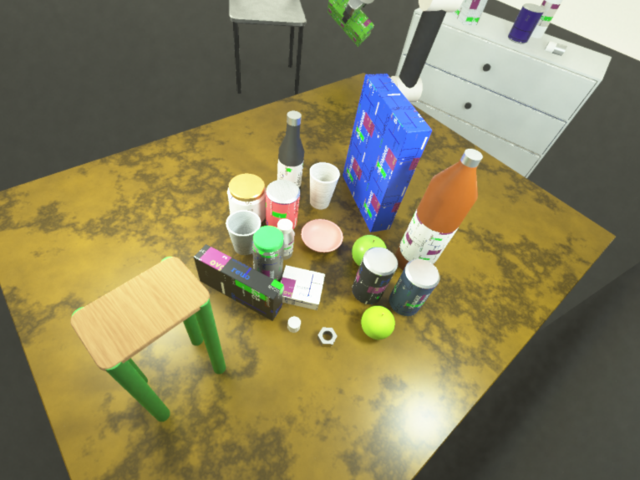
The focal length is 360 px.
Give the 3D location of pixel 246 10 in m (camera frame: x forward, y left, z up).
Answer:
(2.050, 0.430, 1.335)

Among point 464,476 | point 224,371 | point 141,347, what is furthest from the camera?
point 464,476

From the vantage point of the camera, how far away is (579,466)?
419mm

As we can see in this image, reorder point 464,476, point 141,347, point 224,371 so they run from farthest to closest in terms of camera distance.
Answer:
1. point 464,476
2. point 224,371
3. point 141,347

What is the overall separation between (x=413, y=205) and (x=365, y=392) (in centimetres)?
51.2

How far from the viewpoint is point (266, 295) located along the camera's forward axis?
637 mm

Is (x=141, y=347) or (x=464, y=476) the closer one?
(x=141, y=347)

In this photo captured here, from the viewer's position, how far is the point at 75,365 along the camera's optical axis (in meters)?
0.608

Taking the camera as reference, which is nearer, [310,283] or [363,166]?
[310,283]

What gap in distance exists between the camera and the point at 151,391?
0.485m

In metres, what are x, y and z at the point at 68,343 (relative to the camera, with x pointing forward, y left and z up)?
(0.629, 0.448, -0.184)

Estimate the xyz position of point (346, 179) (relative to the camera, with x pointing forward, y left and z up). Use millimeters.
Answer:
(973, -72, 166)

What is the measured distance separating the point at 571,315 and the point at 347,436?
35.06 inches

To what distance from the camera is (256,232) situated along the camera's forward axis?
2.203 feet

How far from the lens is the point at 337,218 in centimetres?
89.4

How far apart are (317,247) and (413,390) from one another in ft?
1.171

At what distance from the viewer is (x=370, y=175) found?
82.6 centimetres

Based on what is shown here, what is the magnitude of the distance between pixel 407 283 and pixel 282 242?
0.247 metres

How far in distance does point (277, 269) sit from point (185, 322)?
0.208m

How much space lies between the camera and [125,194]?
858 mm

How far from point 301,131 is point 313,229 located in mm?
400

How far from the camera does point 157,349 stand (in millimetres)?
642

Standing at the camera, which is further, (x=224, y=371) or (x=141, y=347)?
(x=224, y=371)
